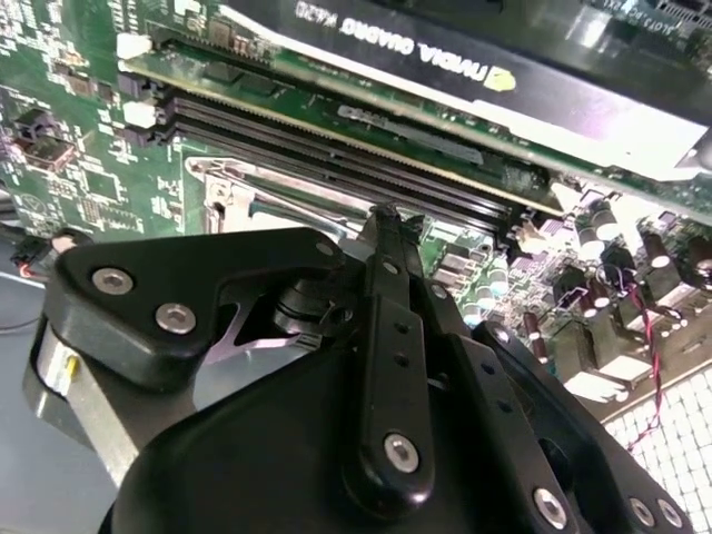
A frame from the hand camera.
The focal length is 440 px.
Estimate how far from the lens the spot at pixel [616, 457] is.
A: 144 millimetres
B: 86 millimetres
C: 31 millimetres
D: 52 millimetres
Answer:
B
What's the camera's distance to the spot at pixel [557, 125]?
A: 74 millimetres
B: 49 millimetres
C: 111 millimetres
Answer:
A
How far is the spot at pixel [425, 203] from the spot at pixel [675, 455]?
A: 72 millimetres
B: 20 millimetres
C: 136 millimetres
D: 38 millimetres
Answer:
C
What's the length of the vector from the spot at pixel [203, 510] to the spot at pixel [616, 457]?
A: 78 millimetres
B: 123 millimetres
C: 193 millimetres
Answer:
A
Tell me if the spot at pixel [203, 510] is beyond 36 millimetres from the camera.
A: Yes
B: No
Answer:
A
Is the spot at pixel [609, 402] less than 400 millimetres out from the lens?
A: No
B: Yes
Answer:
B
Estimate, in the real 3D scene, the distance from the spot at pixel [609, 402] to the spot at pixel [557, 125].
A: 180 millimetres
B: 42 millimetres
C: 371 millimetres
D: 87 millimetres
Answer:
A
